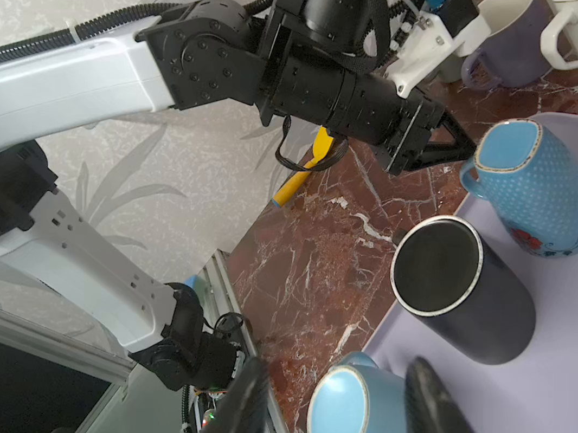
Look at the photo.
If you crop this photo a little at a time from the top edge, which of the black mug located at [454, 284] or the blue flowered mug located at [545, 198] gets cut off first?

The blue flowered mug.

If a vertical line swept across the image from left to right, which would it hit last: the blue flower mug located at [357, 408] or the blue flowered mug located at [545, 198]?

The blue flowered mug.

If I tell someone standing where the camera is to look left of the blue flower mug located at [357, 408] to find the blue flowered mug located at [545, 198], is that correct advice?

No.

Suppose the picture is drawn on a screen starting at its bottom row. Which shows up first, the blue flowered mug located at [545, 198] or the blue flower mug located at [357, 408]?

The blue flower mug.

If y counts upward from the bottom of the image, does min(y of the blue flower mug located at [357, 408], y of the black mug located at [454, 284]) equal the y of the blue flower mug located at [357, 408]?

Yes.

